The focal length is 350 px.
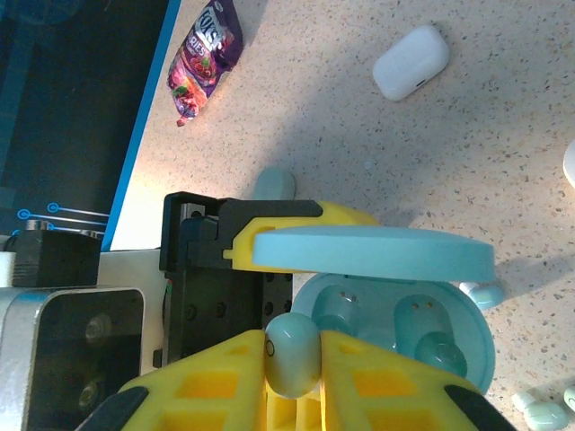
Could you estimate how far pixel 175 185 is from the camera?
523 millimetres

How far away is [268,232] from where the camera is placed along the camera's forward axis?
8.8 centimetres

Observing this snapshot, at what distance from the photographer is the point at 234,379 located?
0.07m

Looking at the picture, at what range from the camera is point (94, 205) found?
662mm

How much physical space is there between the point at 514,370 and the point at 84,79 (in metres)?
0.70

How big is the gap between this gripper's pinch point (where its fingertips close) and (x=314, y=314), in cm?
1.9

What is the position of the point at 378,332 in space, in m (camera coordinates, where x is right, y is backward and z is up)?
(0.026, -0.101, -0.033)

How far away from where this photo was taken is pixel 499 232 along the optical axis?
242 mm

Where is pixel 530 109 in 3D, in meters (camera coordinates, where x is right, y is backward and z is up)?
(0.167, -0.241, 0.076)

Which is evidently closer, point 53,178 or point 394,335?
point 394,335

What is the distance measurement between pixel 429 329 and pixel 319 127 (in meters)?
0.29

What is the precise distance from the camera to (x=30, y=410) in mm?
80

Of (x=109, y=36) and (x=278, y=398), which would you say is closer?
(x=278, y=398)

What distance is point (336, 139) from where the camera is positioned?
1.131ft

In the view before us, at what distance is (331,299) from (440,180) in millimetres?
203

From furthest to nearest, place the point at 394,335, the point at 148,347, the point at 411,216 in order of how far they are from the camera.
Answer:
the point at 411,216 → the point at 148,347 → the point at 394,335

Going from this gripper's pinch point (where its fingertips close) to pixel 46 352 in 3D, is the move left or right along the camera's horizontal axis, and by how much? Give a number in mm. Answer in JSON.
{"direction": "left", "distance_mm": 59}

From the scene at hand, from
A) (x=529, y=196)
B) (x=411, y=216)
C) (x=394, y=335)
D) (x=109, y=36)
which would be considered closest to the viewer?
(x=394, y=335)

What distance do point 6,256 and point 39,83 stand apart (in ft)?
1.96

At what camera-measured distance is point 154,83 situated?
0.63 m

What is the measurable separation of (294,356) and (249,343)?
1.1 centimetres

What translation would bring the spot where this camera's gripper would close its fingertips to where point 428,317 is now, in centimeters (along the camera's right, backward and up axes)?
(3.7, -0.2, 0.8)

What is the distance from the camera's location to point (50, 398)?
84 mm

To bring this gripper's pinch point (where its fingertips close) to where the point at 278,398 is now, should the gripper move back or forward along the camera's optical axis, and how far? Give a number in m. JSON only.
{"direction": "forward", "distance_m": 0.023}

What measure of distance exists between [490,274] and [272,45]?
42.6 cm

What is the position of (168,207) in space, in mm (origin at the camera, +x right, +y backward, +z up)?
(-51, -149, 5)

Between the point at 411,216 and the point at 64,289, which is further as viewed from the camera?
the point at 411,216
